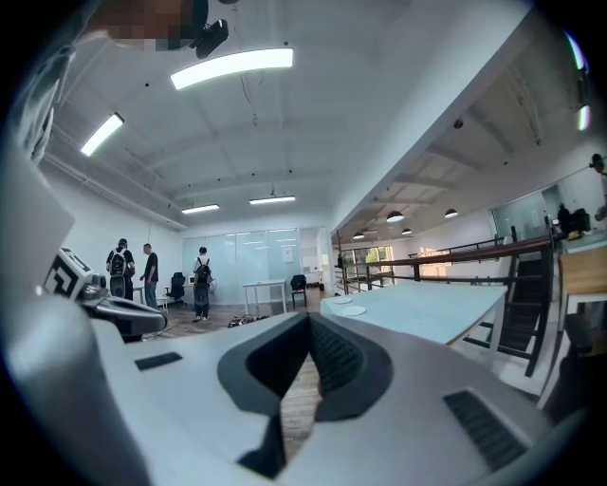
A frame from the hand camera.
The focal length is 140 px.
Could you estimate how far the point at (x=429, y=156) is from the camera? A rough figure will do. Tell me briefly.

Around 3.1 m.

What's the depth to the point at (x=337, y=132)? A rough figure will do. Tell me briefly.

2.7 m, roughly.

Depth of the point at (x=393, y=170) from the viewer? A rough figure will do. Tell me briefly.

Depth: 1.6 m.

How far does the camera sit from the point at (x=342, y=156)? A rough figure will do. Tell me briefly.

It's 3.1 m away.

